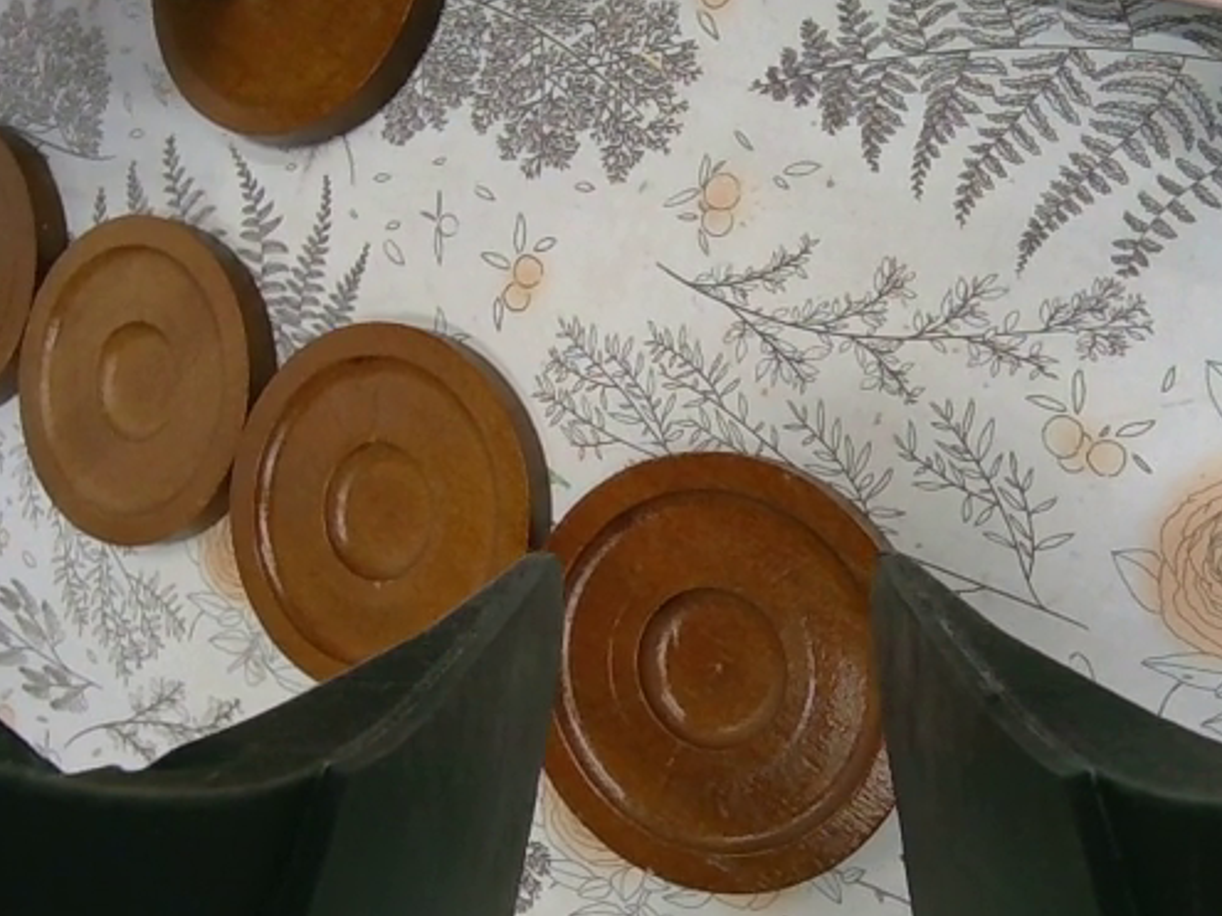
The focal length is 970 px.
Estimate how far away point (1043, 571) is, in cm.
22.2
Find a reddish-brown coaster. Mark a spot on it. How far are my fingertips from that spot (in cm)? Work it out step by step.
Where the fingertips would meet: at (715, 577), depth: about 14.9 cm
Reddish-brown coaster: at (714, 749), depth: about 24.5 cm
Forward = object depth - fingertip depth = 24.5 - 14.9 = 9.6 cm
Right of the fingertips: about -0.1 cm
Down from the fingertips: about 5.6 cm
Total distance = sqrt(forward^2 + right^2 + down^2) = sqrt(9.6^2 + (-0.1)^2 + 5.6^2) = 11.1 cm
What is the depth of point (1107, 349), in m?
0.217
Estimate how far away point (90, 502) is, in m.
0.325
